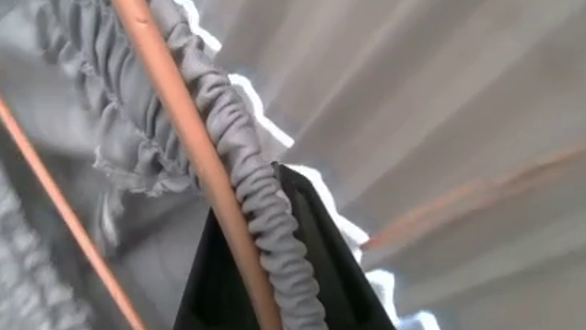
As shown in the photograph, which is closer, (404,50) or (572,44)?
(572,44)

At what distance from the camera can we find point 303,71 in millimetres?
1461

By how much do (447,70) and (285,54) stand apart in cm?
51.6

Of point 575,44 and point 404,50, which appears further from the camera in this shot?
point 404,50

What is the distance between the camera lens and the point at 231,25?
1.510 m

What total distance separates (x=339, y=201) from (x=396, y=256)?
0.247 metres

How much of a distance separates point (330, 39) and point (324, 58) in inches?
2.34

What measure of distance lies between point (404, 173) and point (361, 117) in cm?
19.7

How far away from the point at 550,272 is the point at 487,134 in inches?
13.34

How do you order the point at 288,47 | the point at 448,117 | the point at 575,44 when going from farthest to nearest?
the point at 288,47 > the point at 448,117 > the point at 575,44

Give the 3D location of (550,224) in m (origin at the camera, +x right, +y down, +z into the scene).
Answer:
(0.548, 0.131, 1.096)

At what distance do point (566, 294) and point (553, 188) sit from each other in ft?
0.823

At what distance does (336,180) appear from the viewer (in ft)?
4.964

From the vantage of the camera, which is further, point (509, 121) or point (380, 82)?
point (380, 82)

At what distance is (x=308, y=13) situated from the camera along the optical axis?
1.372m

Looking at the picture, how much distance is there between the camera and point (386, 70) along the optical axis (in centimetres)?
125.8

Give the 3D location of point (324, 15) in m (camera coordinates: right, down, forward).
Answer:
(0.080, -0.409, 1.337)

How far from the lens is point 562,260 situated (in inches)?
43.33

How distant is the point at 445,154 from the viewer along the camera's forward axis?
4.029ft

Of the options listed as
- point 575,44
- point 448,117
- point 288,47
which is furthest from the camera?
point 288,47

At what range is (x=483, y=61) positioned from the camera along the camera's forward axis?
109.2 cm

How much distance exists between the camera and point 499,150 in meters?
1.125

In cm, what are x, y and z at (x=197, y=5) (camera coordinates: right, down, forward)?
(-34.7, -57.2, 167.8)
